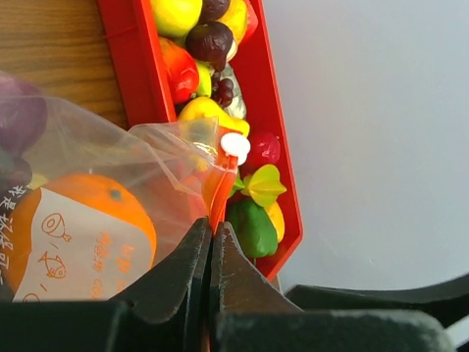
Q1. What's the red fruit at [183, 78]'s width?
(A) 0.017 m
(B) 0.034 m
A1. (B)

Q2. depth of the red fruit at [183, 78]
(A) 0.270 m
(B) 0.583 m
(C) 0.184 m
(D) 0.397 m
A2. (D)

